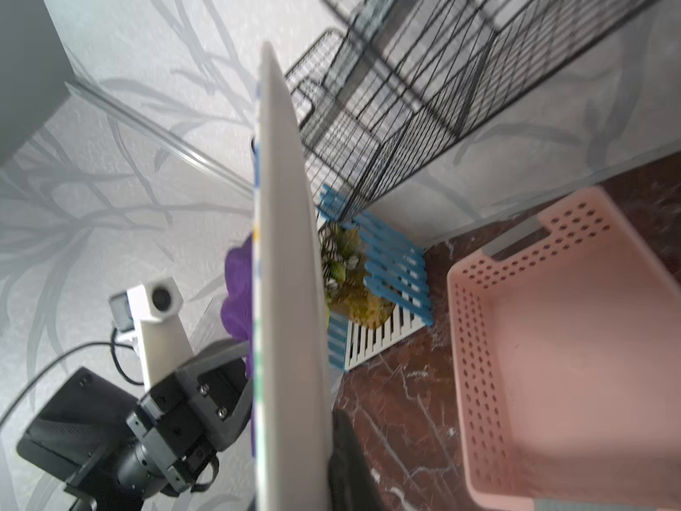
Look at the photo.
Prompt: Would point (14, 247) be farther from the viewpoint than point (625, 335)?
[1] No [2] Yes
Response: 2

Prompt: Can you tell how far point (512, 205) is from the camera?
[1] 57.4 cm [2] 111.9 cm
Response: 1

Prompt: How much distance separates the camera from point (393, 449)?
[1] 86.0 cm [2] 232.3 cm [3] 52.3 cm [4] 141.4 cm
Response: 3

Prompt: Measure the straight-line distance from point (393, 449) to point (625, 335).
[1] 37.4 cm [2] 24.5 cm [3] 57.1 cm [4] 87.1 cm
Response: 1

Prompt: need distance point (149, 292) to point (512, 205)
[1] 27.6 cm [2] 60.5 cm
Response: 2

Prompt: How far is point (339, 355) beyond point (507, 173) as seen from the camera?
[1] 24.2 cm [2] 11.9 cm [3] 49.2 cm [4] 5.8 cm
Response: 1

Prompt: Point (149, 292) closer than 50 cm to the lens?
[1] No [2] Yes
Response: 2

